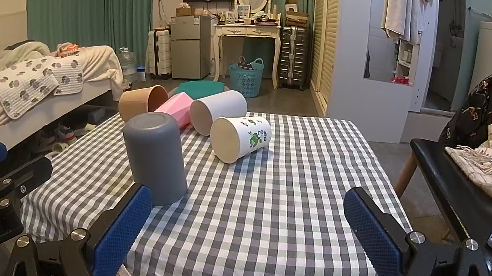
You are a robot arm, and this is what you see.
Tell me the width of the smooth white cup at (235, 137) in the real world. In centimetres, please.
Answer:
5.9 centimetres
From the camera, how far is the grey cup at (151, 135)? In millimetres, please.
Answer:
230 millimetres
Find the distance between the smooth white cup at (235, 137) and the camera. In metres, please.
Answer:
0.329 metres
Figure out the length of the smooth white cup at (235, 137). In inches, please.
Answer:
3.8 inches
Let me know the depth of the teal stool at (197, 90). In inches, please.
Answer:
33.7 inches
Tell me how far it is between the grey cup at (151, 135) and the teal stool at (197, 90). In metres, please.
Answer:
0.645 metres
